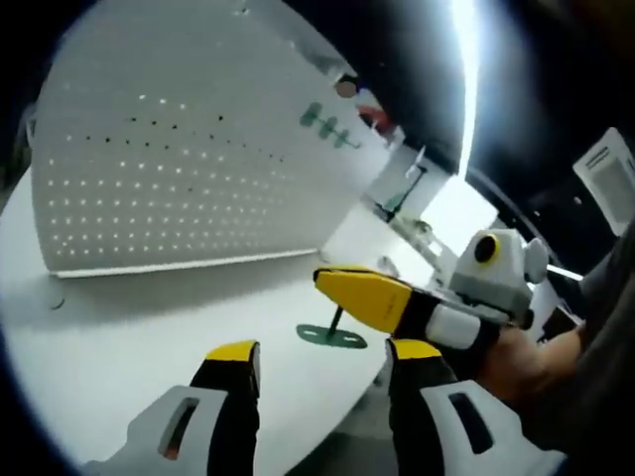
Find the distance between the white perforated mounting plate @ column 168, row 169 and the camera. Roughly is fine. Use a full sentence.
The distance between the lens and the white perforated mounting plate @ column 168, row 169 is 19 cm.
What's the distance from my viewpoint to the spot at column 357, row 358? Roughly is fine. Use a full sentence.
In camera coordinates, the spot at column 357, row 358 has a depth of 39 cm.
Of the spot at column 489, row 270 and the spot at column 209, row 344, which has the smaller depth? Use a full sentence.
Between the spot at column 489, row 270 and the spot at column 209, row 344, the lens is nearest to the spot at column 489, row 270.
